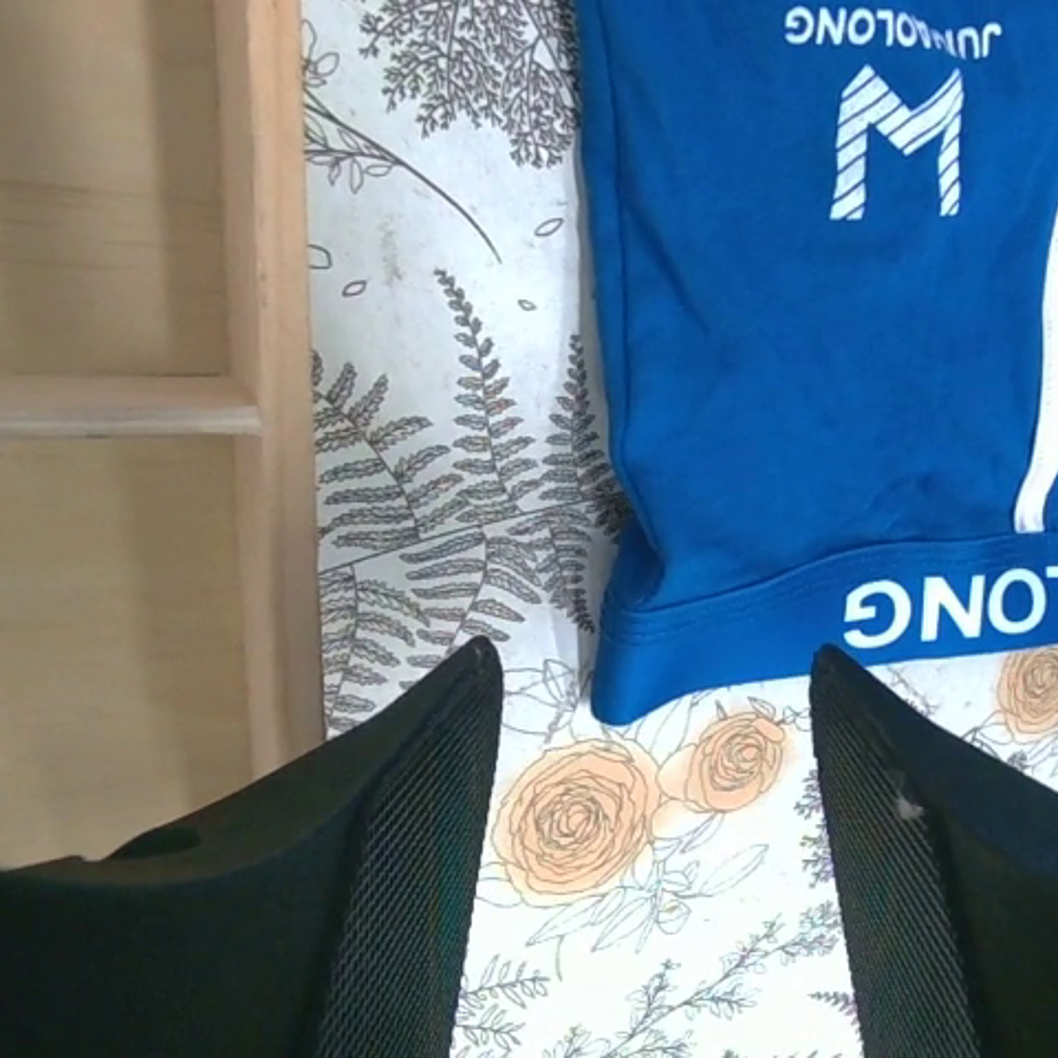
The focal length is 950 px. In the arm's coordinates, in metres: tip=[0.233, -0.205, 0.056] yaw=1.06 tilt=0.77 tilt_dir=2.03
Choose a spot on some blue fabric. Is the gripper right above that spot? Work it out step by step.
Blue fabric: pixel (827, 380)
Spot straight below the gripper: (541, 576)
Gap right in the image ≈ 0.063 m
Gap up in the image ≈ 0.037 m
Image right, in the arm's axes = (cos(yaw), sin(yaw)) = (cos(1.06), sin(1.06)) = (0.489, 0.872)
Image up, in the arm's axes = (-sin(yaw), cos(yaw)) = (-0.872, 0.489)
Move = gap right × image right + gap up × image up = 0.063 × (0.489, 0.872) + 0.037 × (-0.872, 0.489) = (-0.001, 0.073) m
Target = tip + move = (0.233, -0.205) + (-0.001, 0.073) = (0.232, -0.132) m
Distance to move = √((-0.001)² + 0.073²) = 0.073 m
Lined up (within 0.02 m)? 0.073 ≥ 0.02, so no
